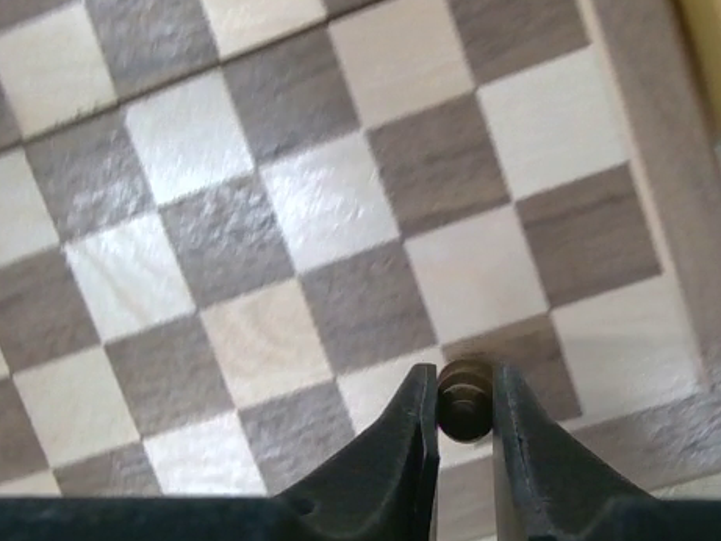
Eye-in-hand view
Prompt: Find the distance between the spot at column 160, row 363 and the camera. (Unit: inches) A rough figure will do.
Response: Depth: 8 in.

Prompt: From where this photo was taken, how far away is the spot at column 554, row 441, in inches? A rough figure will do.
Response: It's roughly 4 in from the lens.

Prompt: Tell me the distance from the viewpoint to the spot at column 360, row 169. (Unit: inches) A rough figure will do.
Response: 7 in from the camera.

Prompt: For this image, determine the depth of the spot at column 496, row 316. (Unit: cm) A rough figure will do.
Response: The spot at column 496, row 316 sits about 18 cm away.

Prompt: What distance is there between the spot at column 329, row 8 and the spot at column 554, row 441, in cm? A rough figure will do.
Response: ~13 cm

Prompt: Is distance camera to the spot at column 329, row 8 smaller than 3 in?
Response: Nope.

